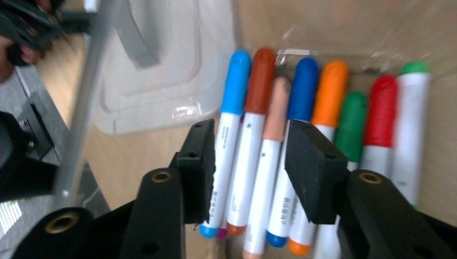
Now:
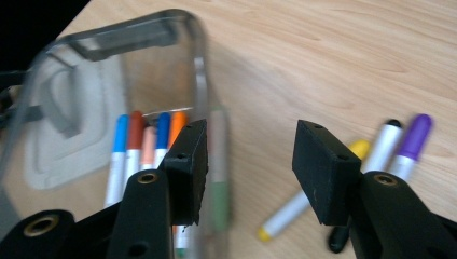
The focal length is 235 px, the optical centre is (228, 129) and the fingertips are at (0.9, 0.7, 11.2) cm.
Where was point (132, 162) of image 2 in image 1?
[251, 133]
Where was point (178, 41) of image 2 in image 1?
out of view
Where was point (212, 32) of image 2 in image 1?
out of view
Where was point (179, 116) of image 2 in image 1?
[336, 69]
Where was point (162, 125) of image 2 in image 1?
[303, 81]
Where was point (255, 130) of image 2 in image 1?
out of view
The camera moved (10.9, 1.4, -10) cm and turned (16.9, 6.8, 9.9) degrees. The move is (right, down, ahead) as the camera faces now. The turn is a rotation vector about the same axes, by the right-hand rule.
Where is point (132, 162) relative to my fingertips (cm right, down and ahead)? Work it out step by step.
In image 1: (251, 133)
Lens distortion: small
Corrected for the turn = (251, 133) rotated by (-16.9, -6.8, -9.9) degrees = (230, 202)
Disparity in x = 230 - 132 = 98 px
Pixels from centre = 230 - 228 = 2 px
Depth = (focal length * move right - pixels from centre * move ahead) / disparity = (235 * 10.9 - 2 * (-10)) / 98 = (2561.5 - (-20)) / 98 = 2581.5 / 98 = 26.3 cm
Right of the camera = (x - centre x) * depth / focal length = (132 - 228) * 26.3 / 235 = -10.7 cm
Down from the camera = (y - centre y) * depth / focal length = (162 - 129) * 26.3 / 235 = 3.7 cm
Offset = (right, down, depth) - fingertips = (-10.7, 3.7, 26.3) - (0.9, 0.7, 11.2) = (-11.6, 3.0, 15.1) cm
Between the fingers? no
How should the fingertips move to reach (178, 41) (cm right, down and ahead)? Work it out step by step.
In image 1: out of view, so can't triangulate
Depth by eye: about 20.1 cm
Right of the camera = (x - centre x) * depth / focal length = (178 - 228) * 20.1 / 235 = -4.3 cm
Down from the camera = (y - centre y) * depth / focal length = (41 - 129) * 20.1 / 235 = -7.5 cm
Offset = (right, down, depth) - fingertips = (-4.3, -7.5, 20.1) - (0.9, 0.7, 11.2) = (-5.2, -8.2, 8.9) cm
Between the fingers? no
